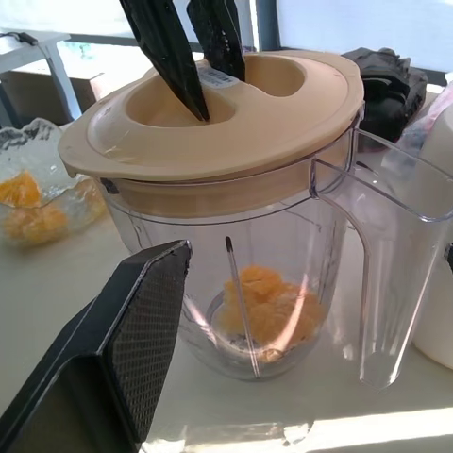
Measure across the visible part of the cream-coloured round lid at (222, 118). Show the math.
True span ≈ 12.2 cm
Edges: (59, 146), (362, 95)
Span in the image = √((362 − 59)² + (146 − 95)²) = 307 px
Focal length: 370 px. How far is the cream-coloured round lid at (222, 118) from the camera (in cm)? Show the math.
Depth = focal length × true span ÷ span in the image = 370 × 12.2 ÷ 307 = 14.7 cm
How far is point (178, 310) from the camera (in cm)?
9.1
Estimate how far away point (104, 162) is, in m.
0.131
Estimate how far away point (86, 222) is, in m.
0.398
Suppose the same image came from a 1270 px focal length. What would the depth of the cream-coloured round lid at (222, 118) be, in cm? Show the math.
Depth = focal length × true span ÷ span in the image = 1270 × 12.2 ÷ 307 = 50.5 cm
